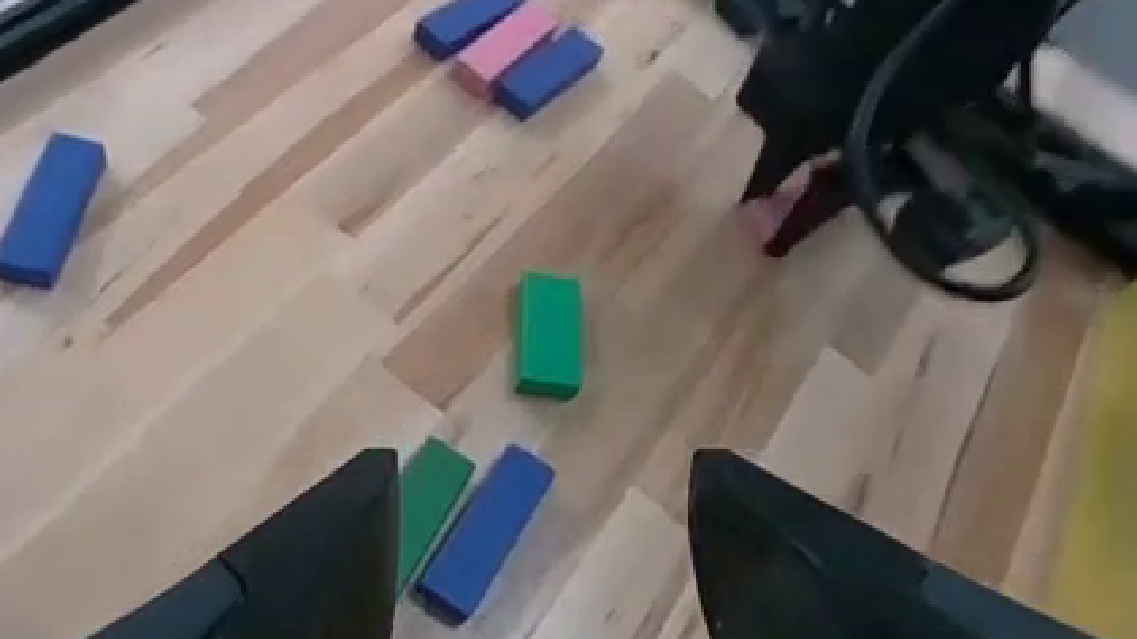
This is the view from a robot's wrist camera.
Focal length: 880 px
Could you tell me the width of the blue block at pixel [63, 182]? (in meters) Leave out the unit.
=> 0.028
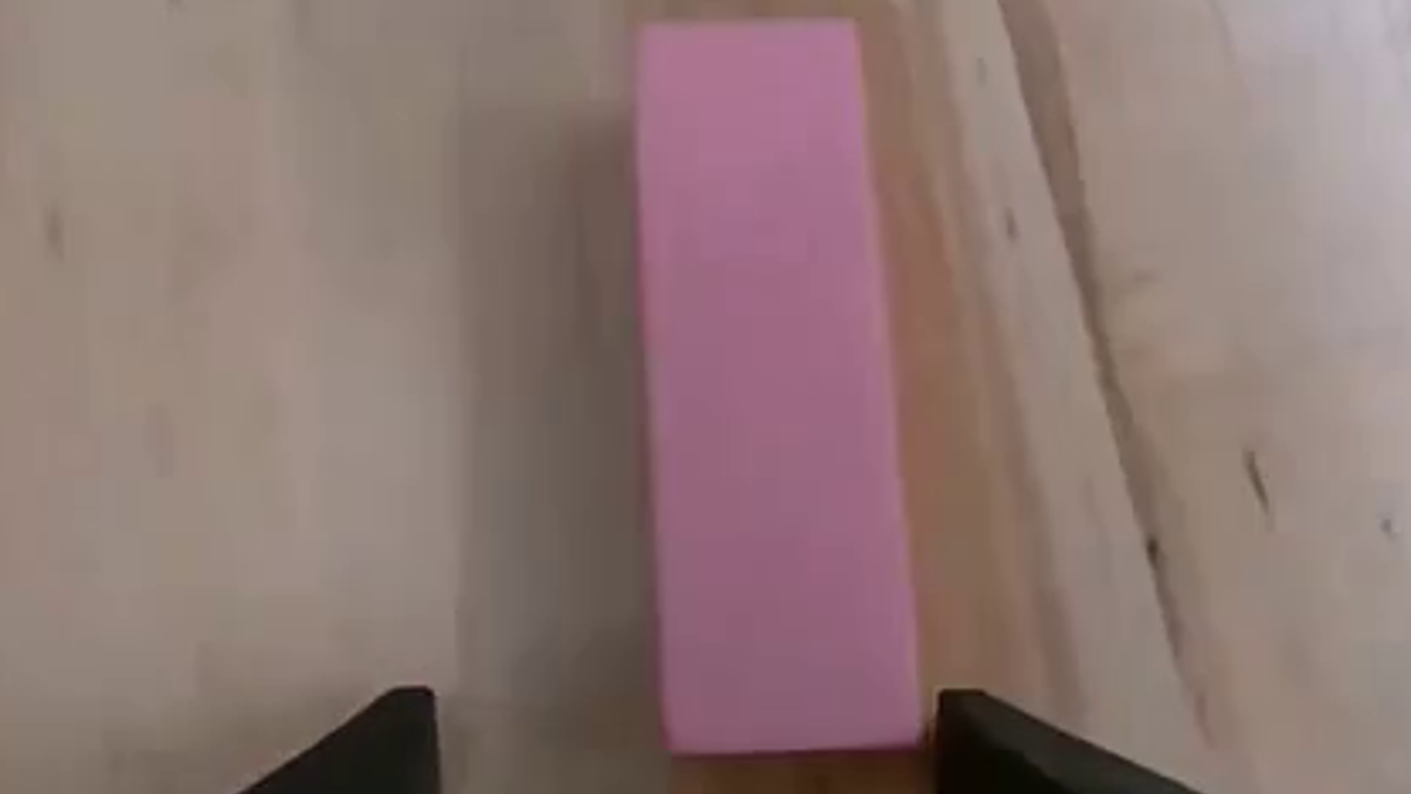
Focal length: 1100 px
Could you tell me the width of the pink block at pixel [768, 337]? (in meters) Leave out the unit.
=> 0.022
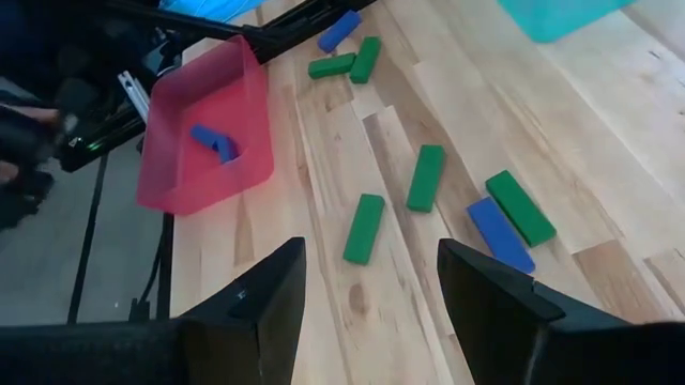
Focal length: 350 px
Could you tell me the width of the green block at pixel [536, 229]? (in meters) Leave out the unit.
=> 0.025
